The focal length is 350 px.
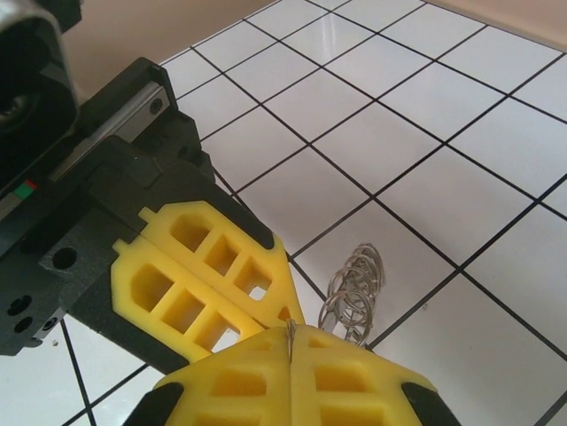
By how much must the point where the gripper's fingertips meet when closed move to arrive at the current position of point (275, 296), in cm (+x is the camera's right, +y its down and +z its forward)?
(-0.5, -1.0, 1.4)

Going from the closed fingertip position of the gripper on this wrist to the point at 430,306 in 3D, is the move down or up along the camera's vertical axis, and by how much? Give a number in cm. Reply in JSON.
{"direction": "down", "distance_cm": 3.5}

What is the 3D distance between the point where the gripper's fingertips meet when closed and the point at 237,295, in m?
0.02

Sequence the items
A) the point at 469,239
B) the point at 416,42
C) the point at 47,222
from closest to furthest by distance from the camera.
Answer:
the point at 47,222
the point at 469,239
the point at 416,42

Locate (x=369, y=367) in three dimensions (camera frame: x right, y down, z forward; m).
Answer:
(0.017, 0.029, 0.068)

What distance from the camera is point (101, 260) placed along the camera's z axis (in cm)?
9.5

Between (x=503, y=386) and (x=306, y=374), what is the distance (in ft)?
0.78

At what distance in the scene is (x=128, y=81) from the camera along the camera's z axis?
120mm

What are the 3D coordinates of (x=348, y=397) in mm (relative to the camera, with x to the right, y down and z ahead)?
(11, 31, 59)

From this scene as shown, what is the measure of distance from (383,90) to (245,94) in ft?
0.57

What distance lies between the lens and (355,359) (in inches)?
2.79

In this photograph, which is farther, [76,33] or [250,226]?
[76,33]

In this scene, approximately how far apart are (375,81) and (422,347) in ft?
1.03

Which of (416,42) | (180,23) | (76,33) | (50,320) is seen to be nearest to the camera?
(50,320)

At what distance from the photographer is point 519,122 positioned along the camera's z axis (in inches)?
13.97

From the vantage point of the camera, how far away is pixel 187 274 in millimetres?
100

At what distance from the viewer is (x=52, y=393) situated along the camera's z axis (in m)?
0.28

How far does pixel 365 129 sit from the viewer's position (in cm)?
38.7

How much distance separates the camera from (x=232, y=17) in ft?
1.91

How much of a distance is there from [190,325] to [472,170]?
1.046 ft

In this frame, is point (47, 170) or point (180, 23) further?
point (180, 23)

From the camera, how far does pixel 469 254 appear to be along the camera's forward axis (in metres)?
0.29

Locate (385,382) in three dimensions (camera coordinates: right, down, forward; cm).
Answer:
(1.9, 3.0, 6.3)

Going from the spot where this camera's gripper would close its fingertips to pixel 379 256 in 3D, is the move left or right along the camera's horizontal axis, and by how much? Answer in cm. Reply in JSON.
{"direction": "right", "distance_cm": 8.0}

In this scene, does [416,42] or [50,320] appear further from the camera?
[416,42]

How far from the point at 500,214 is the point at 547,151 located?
9.1 centimetres

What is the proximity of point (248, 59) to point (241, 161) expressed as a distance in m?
0.20
